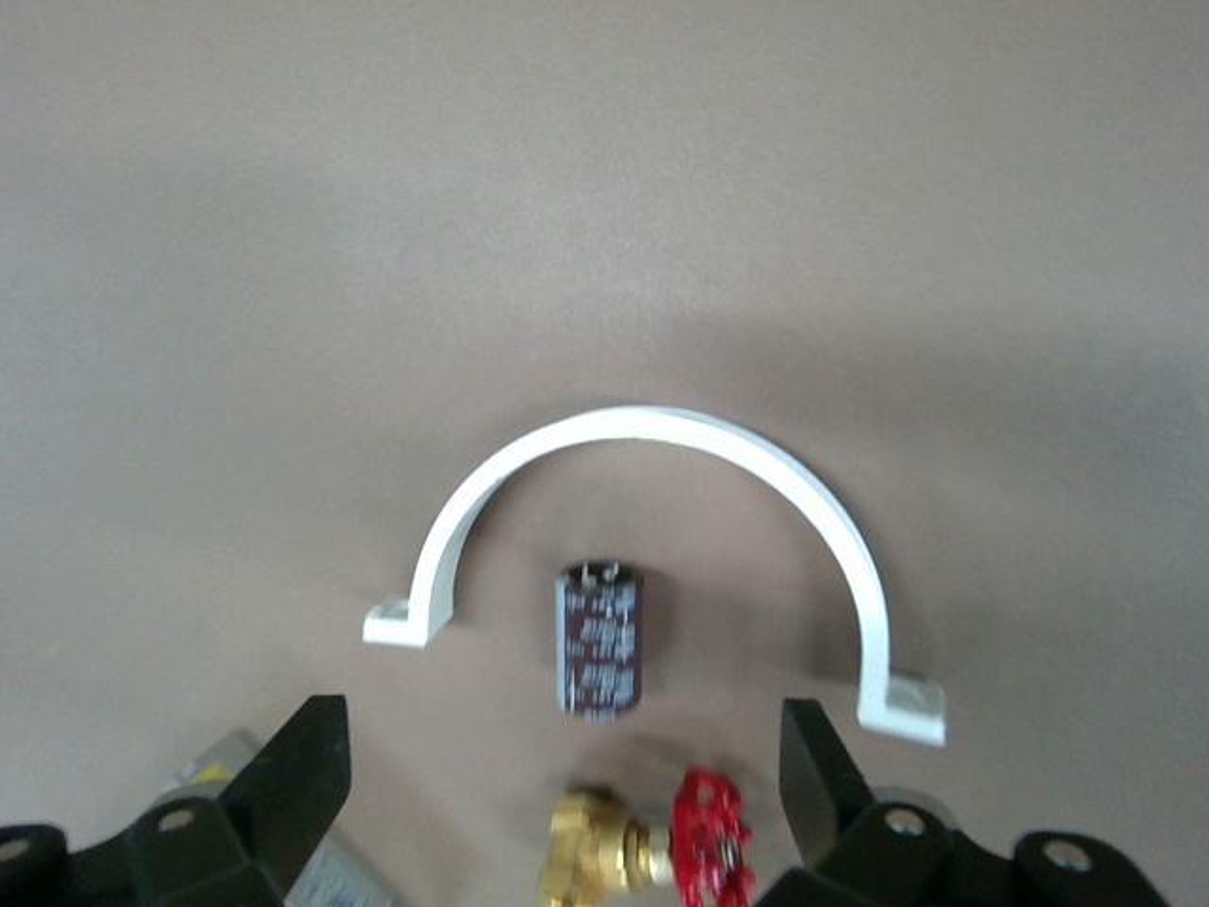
| the dark cylindrical capacitor seen at column 601, row 641 estimated length | 5.3 centimetres |
| width (the dark cylindrical capacitor seen at column 601, row 641) | 2.7 centimetres |
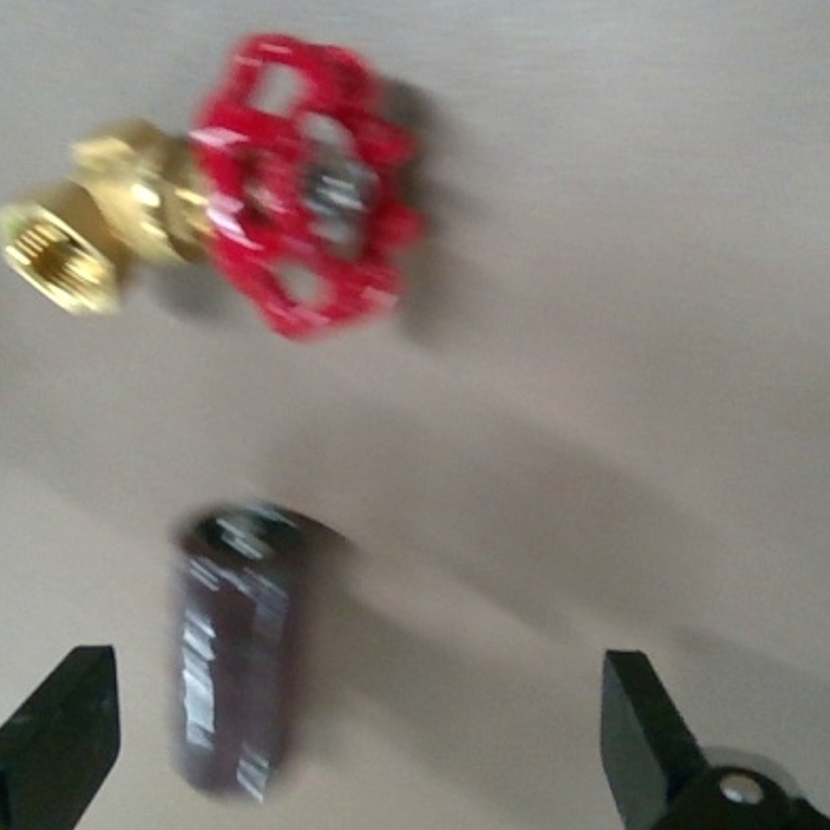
| the dark capacitor seen at column 236, row 661 estimated length | 6.5 centimetres |
| width (the dark capacitor seen at column 236, row 661) | 2.6 centimetres |
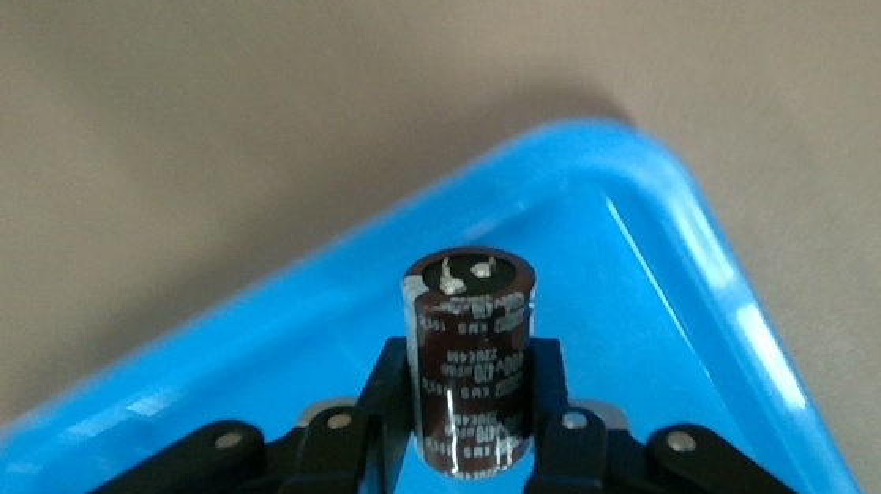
| the dark brown cylindrical capacitor seen at column 469, row 332 estimated length | 5.2 centimetres |
| width (the dark brown cylindrical capacitor seen at column 469, row 332) | 2.7 centimetres |
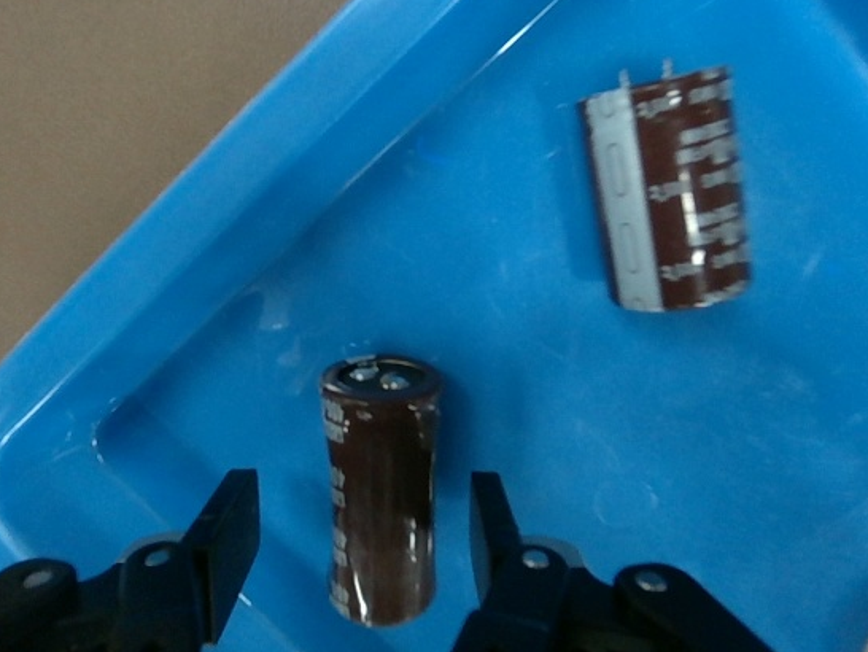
| the brown capacitor seen at column 380, row 492 estimated length | 6.5 centimetres |
| width (the brown capacitor seen at column 380, row 492) | 2.4 centimetres |
